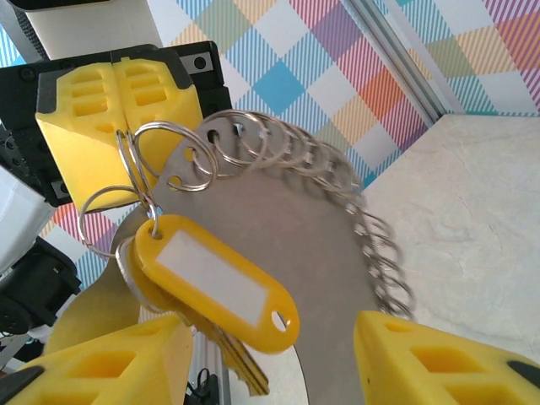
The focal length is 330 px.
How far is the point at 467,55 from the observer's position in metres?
0.59

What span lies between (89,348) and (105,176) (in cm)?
4.8

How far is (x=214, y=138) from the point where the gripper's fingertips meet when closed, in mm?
63

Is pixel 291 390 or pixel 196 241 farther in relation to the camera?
pixel 291 390

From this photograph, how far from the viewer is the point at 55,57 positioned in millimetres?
148

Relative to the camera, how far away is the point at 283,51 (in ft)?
2.34

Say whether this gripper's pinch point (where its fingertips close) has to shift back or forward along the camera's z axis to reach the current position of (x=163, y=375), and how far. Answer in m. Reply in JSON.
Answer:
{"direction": "back", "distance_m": 0.020}

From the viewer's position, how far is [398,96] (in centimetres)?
78.6

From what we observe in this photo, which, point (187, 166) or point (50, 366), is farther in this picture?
point (187, 166)

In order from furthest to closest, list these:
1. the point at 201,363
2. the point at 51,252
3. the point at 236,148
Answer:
the point at 201,363
the point at 51,252
the point at 236,148

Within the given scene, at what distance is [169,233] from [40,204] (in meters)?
0.24

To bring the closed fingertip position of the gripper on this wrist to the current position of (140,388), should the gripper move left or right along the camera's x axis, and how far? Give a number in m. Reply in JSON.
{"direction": "left", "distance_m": 0.025}

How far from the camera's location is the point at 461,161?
59.0 cm

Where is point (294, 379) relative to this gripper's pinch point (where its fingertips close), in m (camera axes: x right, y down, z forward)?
(0.042, 0.236, 0.416)

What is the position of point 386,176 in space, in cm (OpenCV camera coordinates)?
(26.8, -6.0, 73.9)

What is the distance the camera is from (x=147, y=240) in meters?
0.08

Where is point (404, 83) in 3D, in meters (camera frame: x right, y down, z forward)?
(0.325, -0.281, 0.772)

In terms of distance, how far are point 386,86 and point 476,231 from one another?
441 millimetres

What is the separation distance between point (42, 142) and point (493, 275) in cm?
47.0

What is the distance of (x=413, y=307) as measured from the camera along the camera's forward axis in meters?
0.45

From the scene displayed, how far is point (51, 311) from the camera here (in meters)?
0.41

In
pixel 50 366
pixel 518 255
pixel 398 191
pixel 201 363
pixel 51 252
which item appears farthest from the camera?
pixel 201 363

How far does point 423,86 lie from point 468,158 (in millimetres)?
259

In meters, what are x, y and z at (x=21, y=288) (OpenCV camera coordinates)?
(-0.290, 0.101, 0.389)

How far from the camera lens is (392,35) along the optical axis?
71.7 centimetres

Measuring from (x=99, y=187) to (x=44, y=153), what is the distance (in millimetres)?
74
